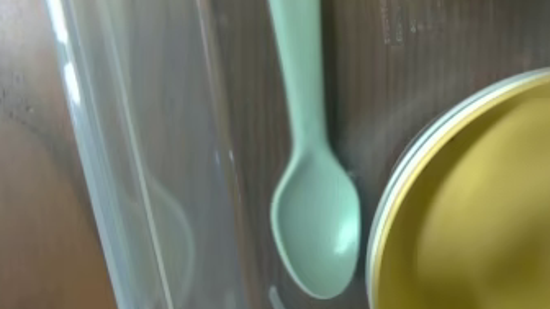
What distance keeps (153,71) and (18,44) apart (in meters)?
0.046

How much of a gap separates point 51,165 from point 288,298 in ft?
0.335

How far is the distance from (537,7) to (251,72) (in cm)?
10.6

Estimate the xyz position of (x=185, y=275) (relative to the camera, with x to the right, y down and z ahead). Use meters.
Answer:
(-0.034, 0.048, 0.210)

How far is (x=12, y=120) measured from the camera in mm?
201

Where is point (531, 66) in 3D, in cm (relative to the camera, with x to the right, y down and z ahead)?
(9.5, -3.3, 18.8)

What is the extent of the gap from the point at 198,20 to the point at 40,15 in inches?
2.11

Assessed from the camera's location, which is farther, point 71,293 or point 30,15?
point 71,293

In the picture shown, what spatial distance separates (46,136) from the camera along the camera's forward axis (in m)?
0.202

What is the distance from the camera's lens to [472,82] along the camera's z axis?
7.51 inches

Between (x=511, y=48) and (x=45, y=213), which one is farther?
(x=45, y=213)

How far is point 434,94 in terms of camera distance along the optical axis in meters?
0.192

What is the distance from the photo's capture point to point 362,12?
0.188m

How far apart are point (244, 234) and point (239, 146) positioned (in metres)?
0.035

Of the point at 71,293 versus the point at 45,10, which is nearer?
the point at 45,10

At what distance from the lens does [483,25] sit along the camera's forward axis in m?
0.186

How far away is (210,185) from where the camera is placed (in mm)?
202

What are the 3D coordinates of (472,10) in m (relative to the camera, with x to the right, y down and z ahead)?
(0.071, -0.051, 0.186)

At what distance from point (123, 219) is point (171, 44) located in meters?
0.068

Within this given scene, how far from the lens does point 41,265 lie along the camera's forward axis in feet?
0.697

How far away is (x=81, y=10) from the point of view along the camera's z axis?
19.2 cm
